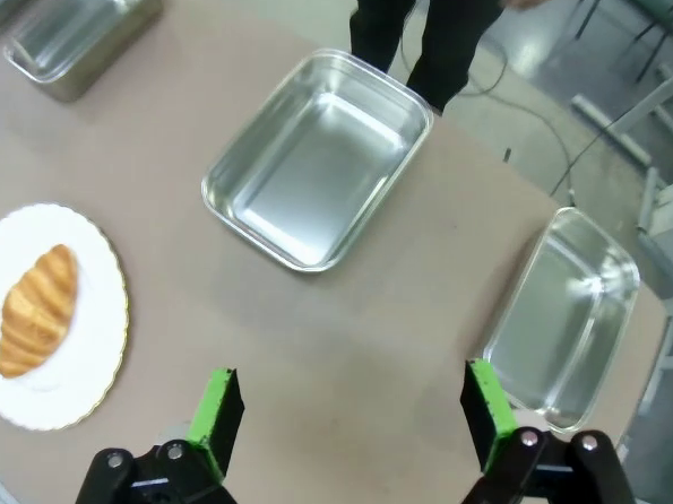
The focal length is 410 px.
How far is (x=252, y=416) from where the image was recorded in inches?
12.81

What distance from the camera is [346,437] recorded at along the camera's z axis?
1.073 ft

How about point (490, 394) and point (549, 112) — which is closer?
point (490, 394)

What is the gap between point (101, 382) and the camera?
0.305 meters

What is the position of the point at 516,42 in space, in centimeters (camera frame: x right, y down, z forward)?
(80.6, -94.4, 154.4)

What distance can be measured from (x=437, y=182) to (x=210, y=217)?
0.708 feet

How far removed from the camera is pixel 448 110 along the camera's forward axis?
1.422 metres

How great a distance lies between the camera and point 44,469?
291 mm

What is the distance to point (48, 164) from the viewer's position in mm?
356

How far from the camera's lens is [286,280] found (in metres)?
0.353

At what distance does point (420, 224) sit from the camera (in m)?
0.373

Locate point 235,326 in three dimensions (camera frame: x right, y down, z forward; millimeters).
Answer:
(-87, 64, 341)

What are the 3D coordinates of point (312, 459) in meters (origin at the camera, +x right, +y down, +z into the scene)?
(-0.020, 0.179, 0.321)

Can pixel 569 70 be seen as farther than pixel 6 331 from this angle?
Yes

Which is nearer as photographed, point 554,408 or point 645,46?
point 554,408

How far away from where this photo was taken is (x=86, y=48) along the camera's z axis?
1.087 feet

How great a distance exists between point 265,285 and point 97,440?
0.220 m

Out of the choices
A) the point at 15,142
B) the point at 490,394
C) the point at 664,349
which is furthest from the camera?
the point at 664,349

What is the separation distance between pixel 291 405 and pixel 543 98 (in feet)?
5.441

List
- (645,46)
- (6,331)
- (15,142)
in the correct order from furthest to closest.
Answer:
(645,46), (15,142), (6,331)

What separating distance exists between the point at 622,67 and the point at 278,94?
2.159 metres

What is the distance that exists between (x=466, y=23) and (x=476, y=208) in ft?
2.020

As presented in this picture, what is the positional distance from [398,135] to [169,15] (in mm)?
315
